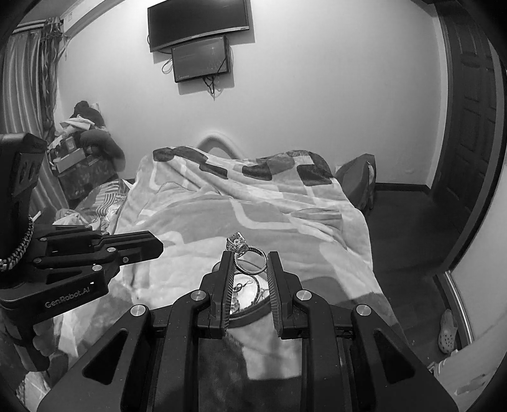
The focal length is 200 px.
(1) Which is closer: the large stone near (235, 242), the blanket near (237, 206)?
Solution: The large stone
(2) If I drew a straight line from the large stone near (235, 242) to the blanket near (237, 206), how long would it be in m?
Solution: Around 0.292 m
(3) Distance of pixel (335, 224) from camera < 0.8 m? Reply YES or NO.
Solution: YES
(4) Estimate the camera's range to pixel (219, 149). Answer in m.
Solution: Around 1.444 m
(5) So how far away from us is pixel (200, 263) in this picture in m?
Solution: Around 0.315 m
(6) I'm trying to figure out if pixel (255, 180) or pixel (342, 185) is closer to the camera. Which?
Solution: Pixel (255, 180)
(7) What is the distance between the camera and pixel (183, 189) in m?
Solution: Around 0.591 m
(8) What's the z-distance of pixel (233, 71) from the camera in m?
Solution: Around 1.124 m
